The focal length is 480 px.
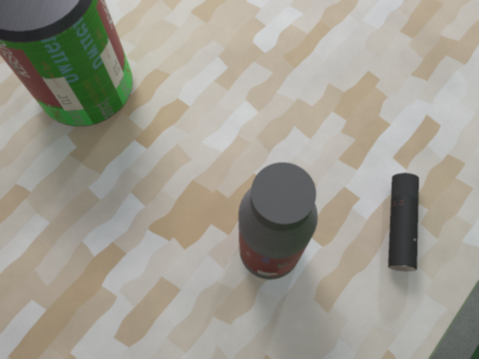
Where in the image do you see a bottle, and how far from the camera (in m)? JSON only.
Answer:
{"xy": [277, 220], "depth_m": 0.214}

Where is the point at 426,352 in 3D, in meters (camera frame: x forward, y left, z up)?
(0.305, -0.120, -0.111)

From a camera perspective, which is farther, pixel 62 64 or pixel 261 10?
pixel 261 10

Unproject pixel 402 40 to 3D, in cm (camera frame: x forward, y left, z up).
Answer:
(39.0, -13.3, 11.4)

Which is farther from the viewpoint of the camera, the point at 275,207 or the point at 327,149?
the point at 327,149

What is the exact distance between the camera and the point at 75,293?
319 millimetres

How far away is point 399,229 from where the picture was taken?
317 mm

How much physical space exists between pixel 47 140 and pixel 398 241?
263 millimetres

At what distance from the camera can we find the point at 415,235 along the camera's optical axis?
1.035 feet

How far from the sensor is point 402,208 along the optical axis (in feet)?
1.05

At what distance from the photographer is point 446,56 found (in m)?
0.38

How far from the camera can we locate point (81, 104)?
0.33 m

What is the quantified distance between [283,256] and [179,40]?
22.1 centimetres

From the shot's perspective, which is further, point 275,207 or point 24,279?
point 24,279

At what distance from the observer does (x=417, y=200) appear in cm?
32.5

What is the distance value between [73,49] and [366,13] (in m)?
0.24

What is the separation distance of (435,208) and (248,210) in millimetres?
168

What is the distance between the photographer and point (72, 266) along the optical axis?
32.6 cm
